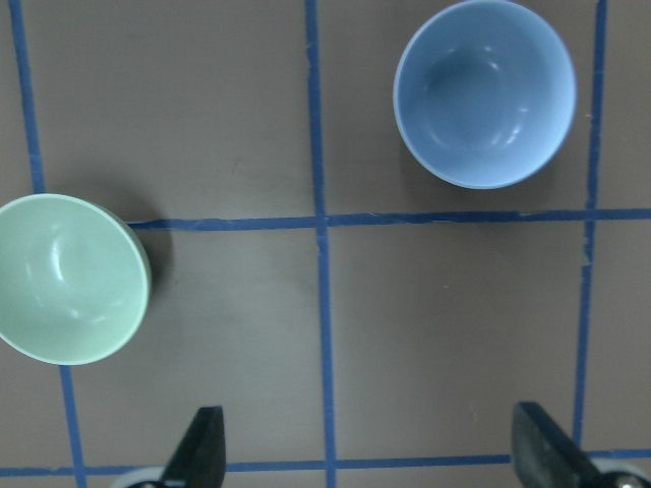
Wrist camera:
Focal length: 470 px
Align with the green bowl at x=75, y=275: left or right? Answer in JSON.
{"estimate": "left"}
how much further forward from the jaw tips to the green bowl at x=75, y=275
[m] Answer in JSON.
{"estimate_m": 0.246}
